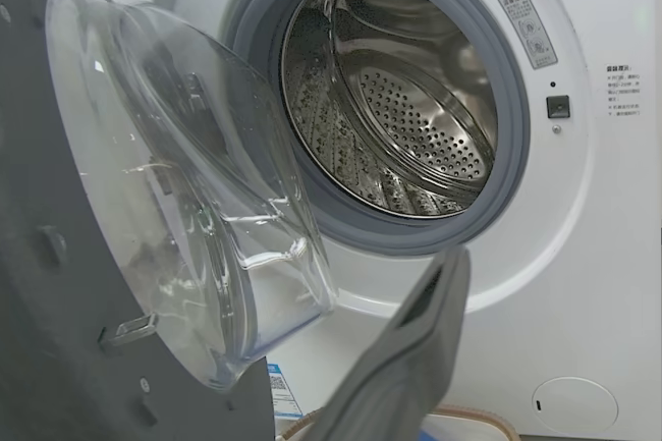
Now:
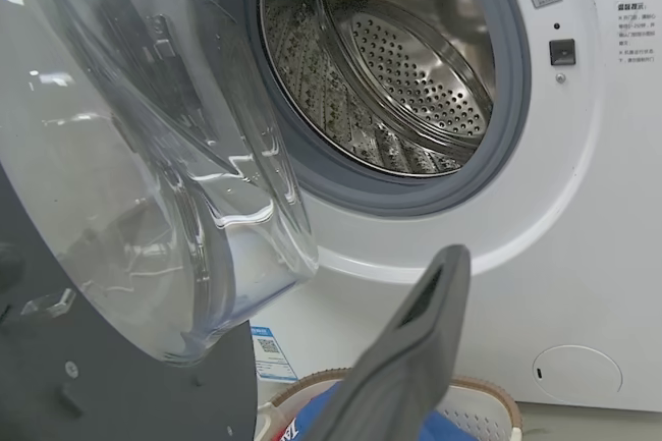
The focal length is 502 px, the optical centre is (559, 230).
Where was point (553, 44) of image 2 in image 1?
[550, 99]
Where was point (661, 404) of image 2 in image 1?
[656, 435]
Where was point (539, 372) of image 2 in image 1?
[538, 404]
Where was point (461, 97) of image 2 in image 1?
[462, 143]
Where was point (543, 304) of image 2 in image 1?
[542, 337]
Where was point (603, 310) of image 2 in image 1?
[599, 342]
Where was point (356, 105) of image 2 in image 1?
[363, 151]
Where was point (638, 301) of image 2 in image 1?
[631, 333]
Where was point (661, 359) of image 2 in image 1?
[655, 388]
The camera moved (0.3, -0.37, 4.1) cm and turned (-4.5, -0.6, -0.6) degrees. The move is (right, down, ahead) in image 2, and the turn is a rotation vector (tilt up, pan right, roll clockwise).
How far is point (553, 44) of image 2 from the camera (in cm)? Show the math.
In image 1: (550, 99)
Lens distortion: small
Corrected for the turn = (550, 99) rotated by (4.5, 0.6, 0.6) degrees = (557, 56)
Disparity in y = 56 − 44 = 12 px
Pixels from centre = 56 − 230 = -174 px
Depth = (focal length × move down − pixels from centre × move ahead) ÷ disparity = (502 × (-0.37) − (-174) × 4.1) ÷ 12 = (-185.74 − (-713.4)) ÷ 12 = 527.66 ÷ 12 = 44.0 cm
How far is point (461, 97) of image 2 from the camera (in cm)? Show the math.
In image 1: (462, 143)
Lens distortion: small
Corrected for the turn = (462, 143) rotated by (4.5, 0.6, 0.6) degrees = (467, 101)
Disparity in x = 467 − 461 = 6 px, too small to triangulate
Depth by eye ≈ 87.8 cm
